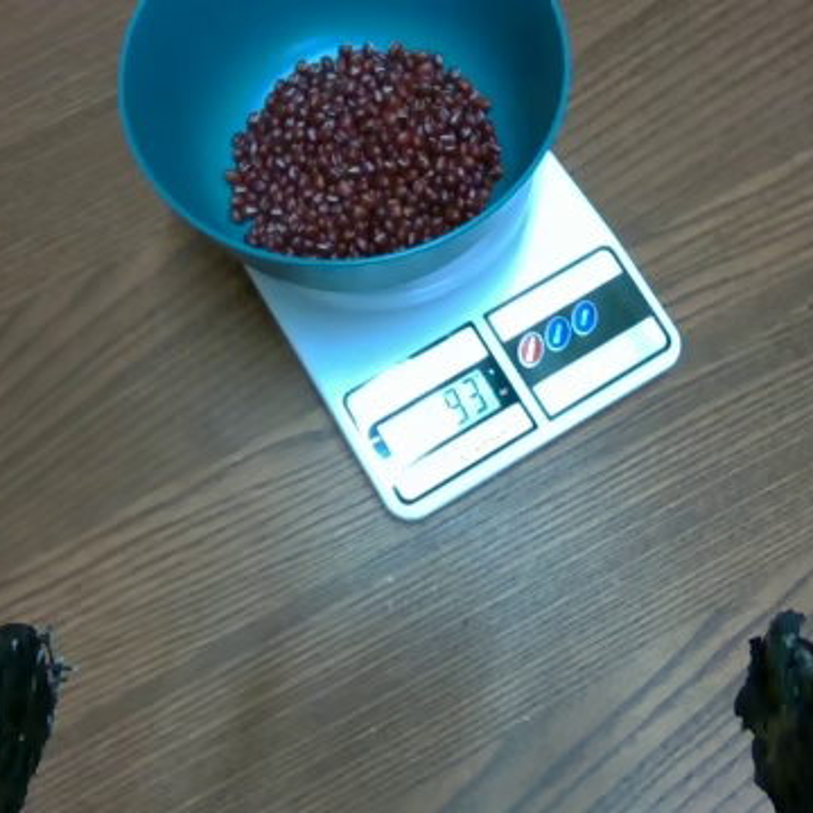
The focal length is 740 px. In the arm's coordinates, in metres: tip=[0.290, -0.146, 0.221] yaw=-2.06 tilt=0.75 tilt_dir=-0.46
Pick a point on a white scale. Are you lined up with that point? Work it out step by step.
White scale: pixel (464, 362)
Going straight down, the gripper lands at: (419, 642)
Gap right in the picture ≈ 0.020 m
Gap up in the picture ≈ 0.118 m
Picture right, in the arm's axes = (cos(yaw), sin(yaw)) = (cos(-2.06), sin(-2.06)) = (-0.470, -0.883)
Picture up, in the arm's axes = (-sin(yaw), cos(yaw)) = (0.883, -0.470)
Move = gap right × picture right + gap up × picture up = 0.020 × (-0.470, -0.883) + 0.118 × (0.883, -0.470) = (0.095, -0.073) m
New position = tip + move = (0.290, -0.146) + (0.095, -0.073) = (0.385, -0.219) m
Length of the move = √(0.095² + (-0.073)²) = 0.120 m
Lined up (within 0.02 m)? 0.120 ≥ 0.02, so no
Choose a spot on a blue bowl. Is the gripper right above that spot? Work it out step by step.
Blue bowl: pixel (213, 48)
Going straight down, the gripper lands at: (419, 642)
Gap right in the picture ≈ -0.089 m
Gap up in the picture ≈ 0.242 m
Picture right, in the arm's axes = (cos(yaw), sin(yaw)) = (cos(-2.06), sin(-2.06)) = (-0.470, -0.883)
Picture up, in the arm's axes = (-sin(yaw), cos(yaw)) = (0.883, -0.470)
Move = gap right × picture right + gap up × picture up = -0.089 × (-0.470, -0.883) + 0.242 × (0.883, -0.470) = (0.256, -0.035) m
New position = tip + move = (0.290, -0.146) + (0.256, -0.035) = (0.546, -0.181) m
Length of the move = √(0.256² + (-0.035)²) = 0.258 m
Lined up (within 0.02 m)? 0.258 ≥ 0.02, so no
